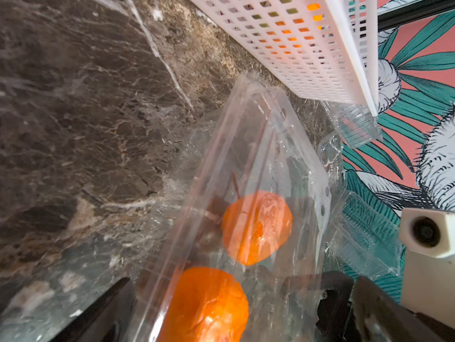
Operator: The white basket at (279,10) is the target. How far do I shift sideways and vertically to align? Report lengths in cm.
Robot: 2 cm to the right, 10 cm up.
Operator: Would the hand remain short of the white basket at (279,10) following a 20 cm forward move along its axis? (Y/N)
Robot: N.
